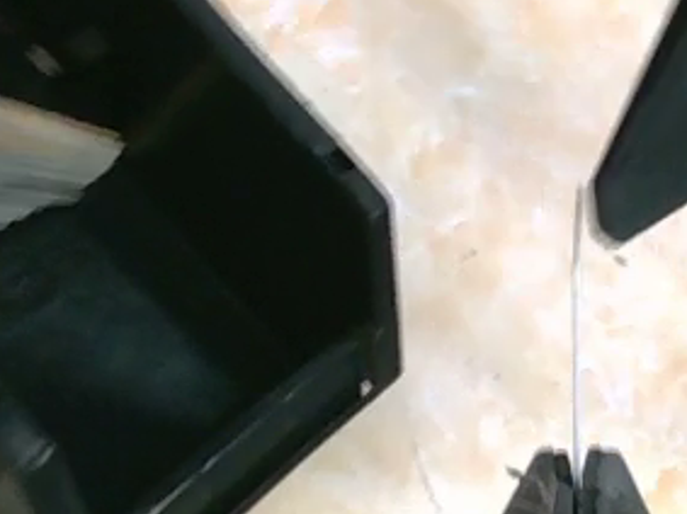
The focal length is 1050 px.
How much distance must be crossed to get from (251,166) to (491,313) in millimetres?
127

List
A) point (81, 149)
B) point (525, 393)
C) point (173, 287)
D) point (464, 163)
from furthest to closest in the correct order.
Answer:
point (464, 163), point (525, 393), point (173, 287), point (81, 149)

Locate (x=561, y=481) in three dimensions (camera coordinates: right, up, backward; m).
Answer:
(0.027, -0.028, -0.126)

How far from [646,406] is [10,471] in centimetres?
26.5

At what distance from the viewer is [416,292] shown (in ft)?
1.263

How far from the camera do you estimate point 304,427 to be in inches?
11.73

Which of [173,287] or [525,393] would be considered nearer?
[173,287]

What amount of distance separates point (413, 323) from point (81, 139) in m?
0.129

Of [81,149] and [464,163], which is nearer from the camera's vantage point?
[81,149]

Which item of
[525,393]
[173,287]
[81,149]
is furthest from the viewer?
[525,393]

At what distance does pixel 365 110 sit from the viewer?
0.412 meters

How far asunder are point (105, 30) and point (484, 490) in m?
0.187

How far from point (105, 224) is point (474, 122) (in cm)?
16.3

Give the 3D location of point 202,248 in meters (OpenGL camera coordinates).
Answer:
(-0.042, 0.002, -0.348)

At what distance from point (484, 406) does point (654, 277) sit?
0.119 metres

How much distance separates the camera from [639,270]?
1.456ft

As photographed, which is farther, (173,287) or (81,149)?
(173,287)

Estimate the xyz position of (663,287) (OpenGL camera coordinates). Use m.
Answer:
(0.140, -0.013, -0.445)

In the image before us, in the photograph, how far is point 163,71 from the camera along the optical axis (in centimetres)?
31.2

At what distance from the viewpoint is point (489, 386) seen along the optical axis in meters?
0.380

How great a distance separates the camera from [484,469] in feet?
1.192

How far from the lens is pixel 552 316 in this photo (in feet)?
1.341

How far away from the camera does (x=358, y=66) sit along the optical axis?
0.421 m
